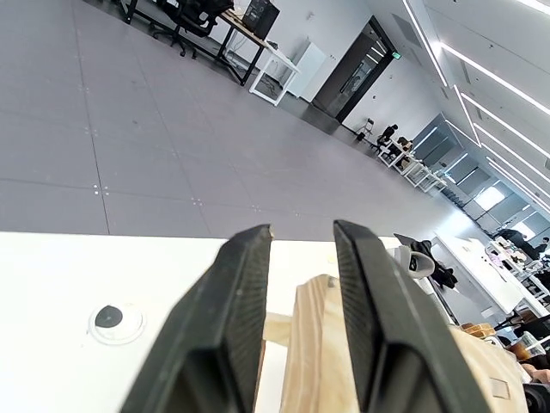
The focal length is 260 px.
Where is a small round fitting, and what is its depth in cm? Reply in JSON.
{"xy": [114, 317], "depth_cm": 34.0}
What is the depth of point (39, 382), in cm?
25.7
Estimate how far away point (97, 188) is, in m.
1.349
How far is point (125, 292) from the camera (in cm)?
37.1
